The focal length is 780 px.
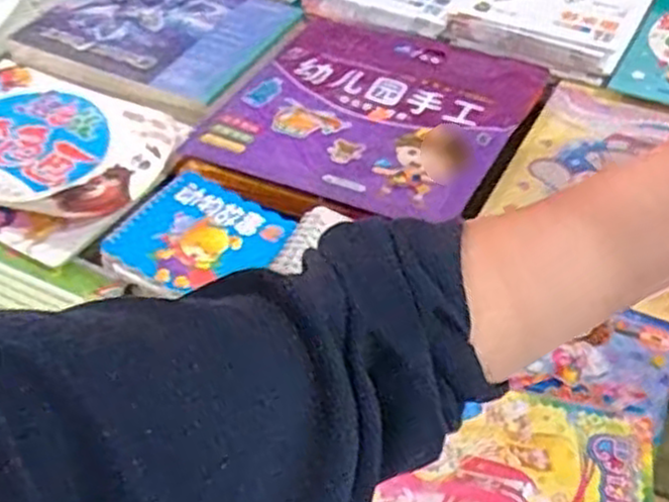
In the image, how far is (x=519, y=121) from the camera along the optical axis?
32.00 inches

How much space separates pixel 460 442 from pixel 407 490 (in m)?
0.052

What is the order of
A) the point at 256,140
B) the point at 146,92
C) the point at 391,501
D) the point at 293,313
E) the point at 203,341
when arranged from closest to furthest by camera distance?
the point at 203,341
the point at 293,313
the point at 391,501
the point at 256,140
the point at 146,92

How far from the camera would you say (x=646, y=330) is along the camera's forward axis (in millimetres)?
602

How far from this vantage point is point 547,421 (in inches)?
21.28

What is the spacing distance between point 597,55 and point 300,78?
0.320m

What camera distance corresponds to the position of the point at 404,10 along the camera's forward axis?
3.024 ft

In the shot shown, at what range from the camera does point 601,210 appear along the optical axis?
12.72 inches

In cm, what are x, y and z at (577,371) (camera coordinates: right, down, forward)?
(19.1, 9.4, 59.2)

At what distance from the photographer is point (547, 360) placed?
0.598 metres

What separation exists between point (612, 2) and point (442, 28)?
0.194 metres

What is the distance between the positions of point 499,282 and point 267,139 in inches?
19.84

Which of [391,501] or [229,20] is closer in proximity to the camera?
[391,501]

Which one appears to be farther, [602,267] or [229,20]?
[229,20]

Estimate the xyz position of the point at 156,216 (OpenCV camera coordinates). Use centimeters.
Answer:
(-16.2, -3.0, 76.0)

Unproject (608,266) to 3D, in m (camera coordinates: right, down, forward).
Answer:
(0.117, 0.006, 0.322)

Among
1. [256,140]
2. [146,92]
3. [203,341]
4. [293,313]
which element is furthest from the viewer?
[146,92]

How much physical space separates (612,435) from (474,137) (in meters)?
0.348

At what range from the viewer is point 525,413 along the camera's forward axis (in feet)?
1.783

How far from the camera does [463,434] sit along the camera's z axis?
53.0cm

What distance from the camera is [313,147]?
2.570ft

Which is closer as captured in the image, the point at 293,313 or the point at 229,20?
the point at 293,313
